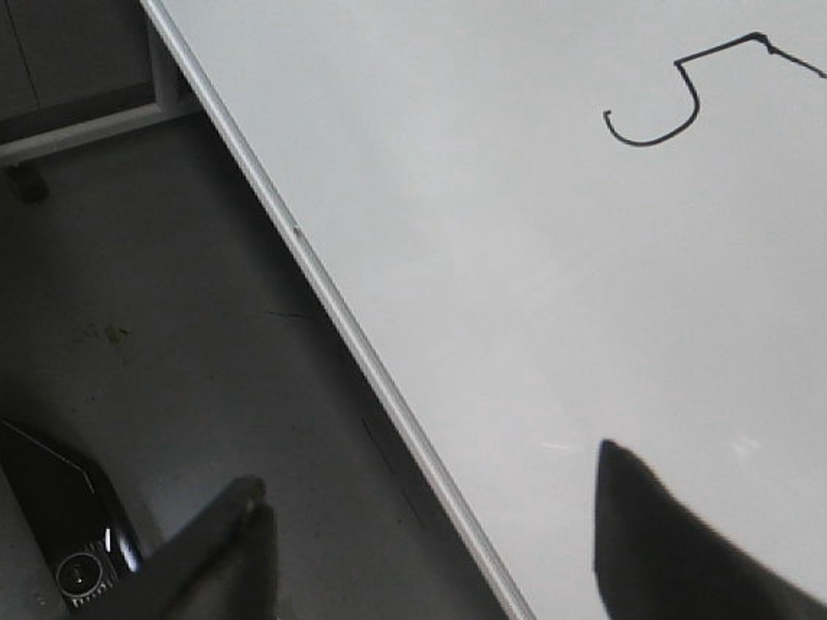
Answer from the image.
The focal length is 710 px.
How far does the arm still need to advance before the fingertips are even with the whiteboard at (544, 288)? approximately 29.7 cm
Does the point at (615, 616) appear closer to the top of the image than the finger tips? nope
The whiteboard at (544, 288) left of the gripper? nope
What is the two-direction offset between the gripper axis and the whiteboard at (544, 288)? 6.3 cm right, 5.1 cm down
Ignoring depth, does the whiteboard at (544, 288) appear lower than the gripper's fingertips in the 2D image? nope
